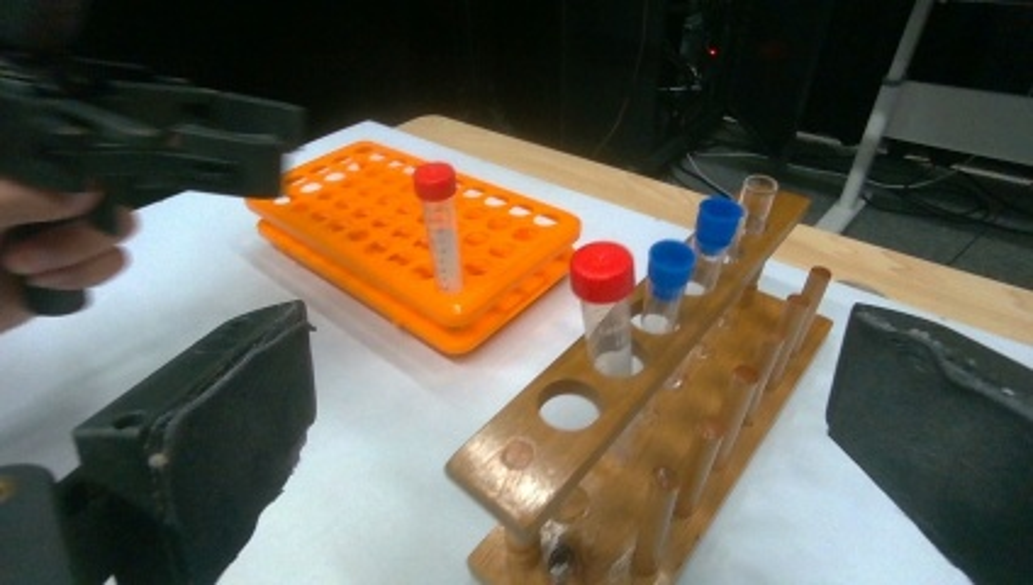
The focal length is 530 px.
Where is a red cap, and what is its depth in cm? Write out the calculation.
Position in the image: (600, 262)
Endpoints: (571, 273), (632, 273)
Span in the image = 632 - 571 = 61 px
Actual span ≈ 1.9 cm
Distance = focal length · actual span / span in the image = 530 · 1.9 / 61 = 16.5 cm
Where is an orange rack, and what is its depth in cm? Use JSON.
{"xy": [342, 223], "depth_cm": 36.9}
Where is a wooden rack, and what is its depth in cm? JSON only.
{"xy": [605, 493], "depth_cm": 23.3}
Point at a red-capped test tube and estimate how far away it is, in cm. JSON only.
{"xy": [434, 176], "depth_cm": 25.2}
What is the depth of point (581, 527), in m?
0.22
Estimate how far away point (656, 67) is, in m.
1.55
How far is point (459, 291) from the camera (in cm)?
29.6
